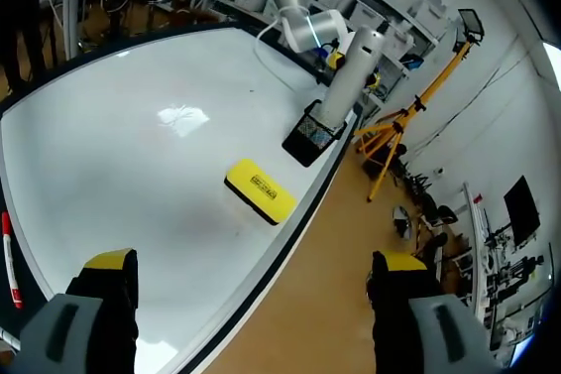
(1) Okay, and how long is the yellow eraser seen at (255, 187)?
Solution: 4 inches.
